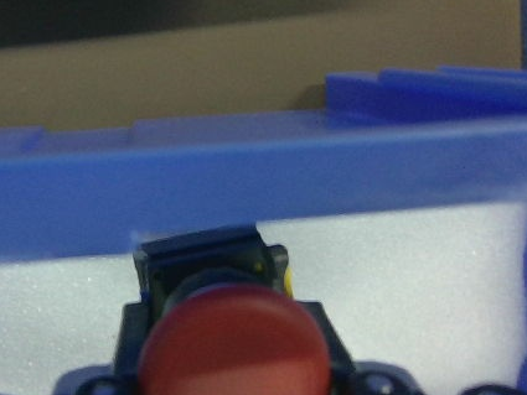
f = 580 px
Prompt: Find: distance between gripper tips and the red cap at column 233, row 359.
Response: 4.5cm

